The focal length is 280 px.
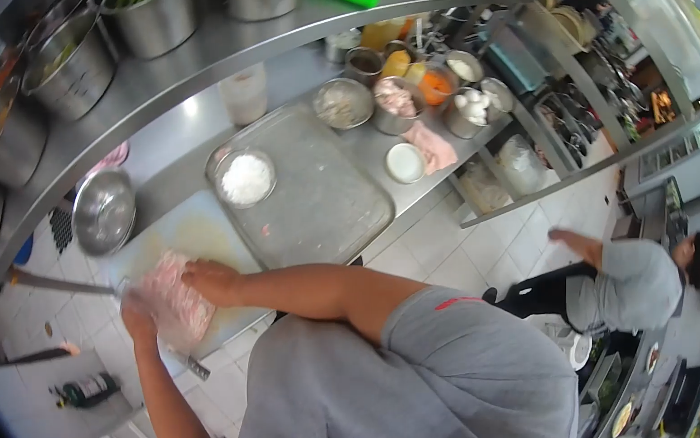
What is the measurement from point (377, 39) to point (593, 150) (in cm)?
116.9

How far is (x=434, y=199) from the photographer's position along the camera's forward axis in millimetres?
1717

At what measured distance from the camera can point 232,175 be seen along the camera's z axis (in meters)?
0.651

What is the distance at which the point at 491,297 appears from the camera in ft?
5.524

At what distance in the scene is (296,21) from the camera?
297mm

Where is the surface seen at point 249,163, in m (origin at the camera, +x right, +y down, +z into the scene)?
(-0.256, -0.136, 0.662)

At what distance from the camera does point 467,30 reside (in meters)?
0.900

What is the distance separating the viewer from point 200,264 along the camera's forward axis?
527mm

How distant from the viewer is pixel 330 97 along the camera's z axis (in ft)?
2.523

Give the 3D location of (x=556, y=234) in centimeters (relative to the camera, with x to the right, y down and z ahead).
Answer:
(89.0, 8.8, 95.8)

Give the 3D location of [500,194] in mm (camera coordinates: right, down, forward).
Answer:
(927, -138, 1534)

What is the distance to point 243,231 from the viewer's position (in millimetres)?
641

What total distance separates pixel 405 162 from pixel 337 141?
20.2 centimetres

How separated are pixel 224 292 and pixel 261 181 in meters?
0.299

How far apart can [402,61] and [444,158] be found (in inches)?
12.45

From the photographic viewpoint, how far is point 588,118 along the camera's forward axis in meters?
1.019

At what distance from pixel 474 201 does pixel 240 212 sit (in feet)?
4.372
